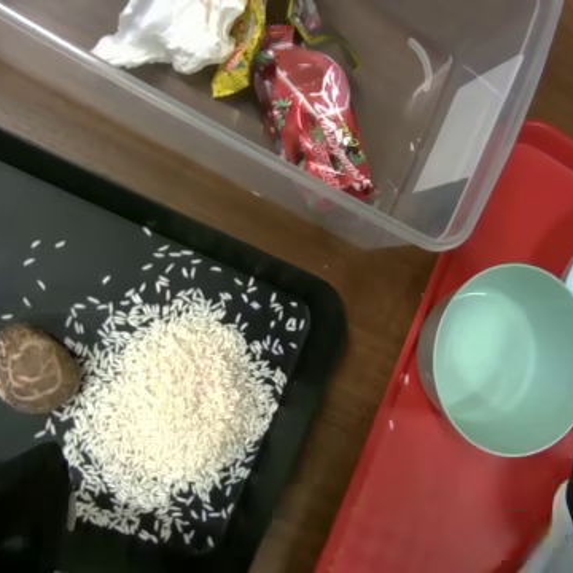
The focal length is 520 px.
### If someone looked at this image through the back of the sheet, on which side of the white tissue at 172,31 would they see the red snack wrapper at 303,89, left or right?
left

### Suppose a sheet of paper hides the photo's right half. Would most of the white tissue at 172,31 be hidden?
no

